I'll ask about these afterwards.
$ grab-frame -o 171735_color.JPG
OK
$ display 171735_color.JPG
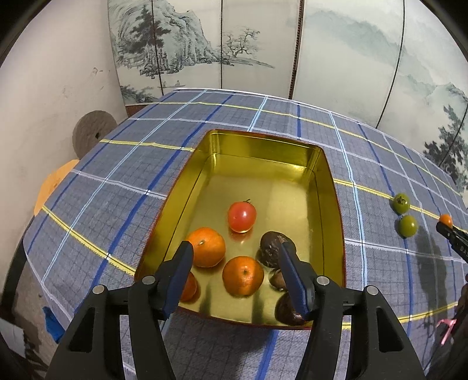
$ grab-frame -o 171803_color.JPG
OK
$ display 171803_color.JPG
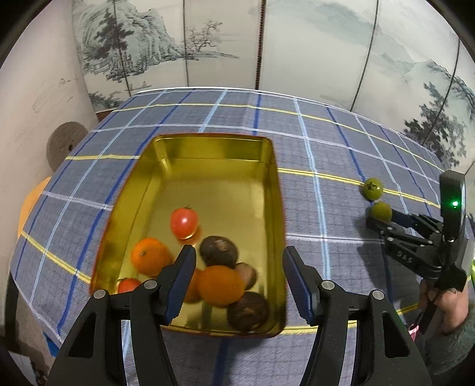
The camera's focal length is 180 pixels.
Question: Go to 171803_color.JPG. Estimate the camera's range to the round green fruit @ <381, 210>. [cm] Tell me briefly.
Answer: Looks like 20.0 centimetres.

